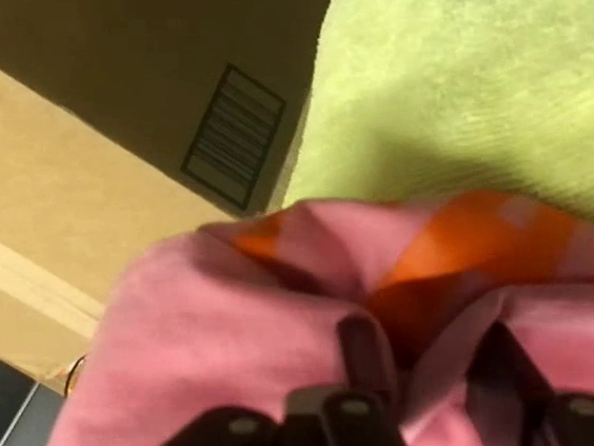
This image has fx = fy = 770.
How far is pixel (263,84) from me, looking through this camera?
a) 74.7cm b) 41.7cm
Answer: b
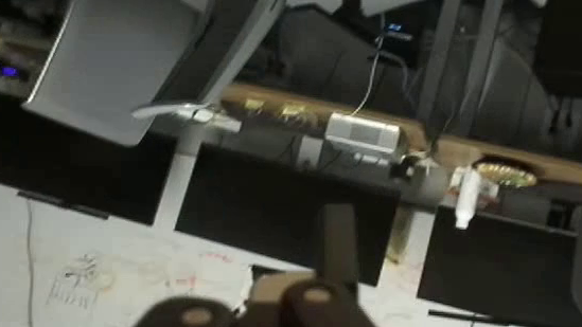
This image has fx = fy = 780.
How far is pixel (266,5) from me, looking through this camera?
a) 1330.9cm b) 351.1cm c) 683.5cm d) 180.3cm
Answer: d
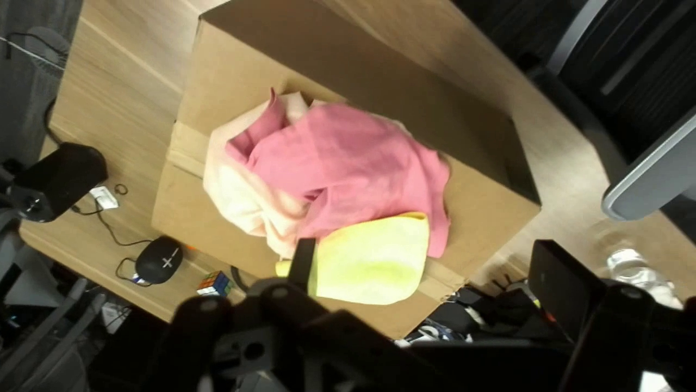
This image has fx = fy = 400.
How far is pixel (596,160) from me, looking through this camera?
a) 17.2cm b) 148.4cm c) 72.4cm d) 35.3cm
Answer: c
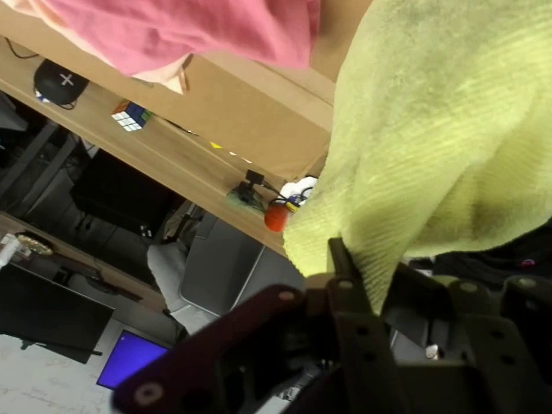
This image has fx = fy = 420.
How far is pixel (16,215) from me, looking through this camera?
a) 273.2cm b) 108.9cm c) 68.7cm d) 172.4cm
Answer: a
